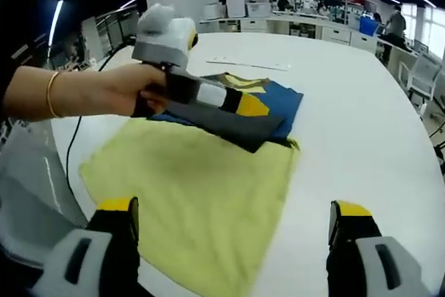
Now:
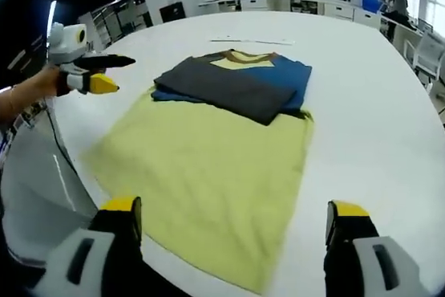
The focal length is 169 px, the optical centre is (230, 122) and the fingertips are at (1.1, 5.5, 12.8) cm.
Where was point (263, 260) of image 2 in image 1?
[241, 280]
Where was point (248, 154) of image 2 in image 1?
[233, 180]
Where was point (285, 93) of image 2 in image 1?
[274, 121]
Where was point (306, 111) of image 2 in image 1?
[293, 139]
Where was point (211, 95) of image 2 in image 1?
[202, 119]
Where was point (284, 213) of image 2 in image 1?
[264, 239]
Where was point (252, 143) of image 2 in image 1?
[237, 169]
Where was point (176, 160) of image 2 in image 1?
[164, 181]
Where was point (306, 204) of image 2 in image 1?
[286, 230]
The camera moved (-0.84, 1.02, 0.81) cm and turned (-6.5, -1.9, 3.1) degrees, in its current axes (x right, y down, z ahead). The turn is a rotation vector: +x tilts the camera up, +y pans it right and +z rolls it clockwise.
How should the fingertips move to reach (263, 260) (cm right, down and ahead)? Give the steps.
Same point in image 1: (241, 280)
Lens distortion: too large to triangulate
Depth by eye ≈ 11.9 cm
Right of the camera ≈ 3.2 cm
Down from the camera ≈ 13.1 cm
From the fingertips = (right, down, depth) - fingertips = (3.2, 13.1, 11.9) - (1.1, 5.5, 12.8) = (2.1, 7.6, -0.9) cm
Is that point where the fingertips would close? no
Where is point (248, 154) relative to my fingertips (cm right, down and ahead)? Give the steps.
Same point in image 1: (233, 180)
Lens distortion: small
With the camera's turn undone = (233, 180) rotated by (6.5, 1.9, -3.1) degrees = (241, 159)
Disparity in x = 241 - 248 = -7 px, too small to triangulate
Depth by eye ≈ 21.0 cm
Right of the camera = (x - centre x) * depth / focal length = (248 - 230) * 21.0 / 169 = 2.2 cm
Down from the camera = (y - centre y) * depth / focal length = (154 - 122) * 21.0 / 169 = 4.0 cm
From the fingertips = (right, down, depth) - fingertips = (2.2, 4.0, 21.0) - (1.1, 5.5, 12.8) = (1.1, -1.5, 8.2) cm
Is that point where the fingertips would close? no
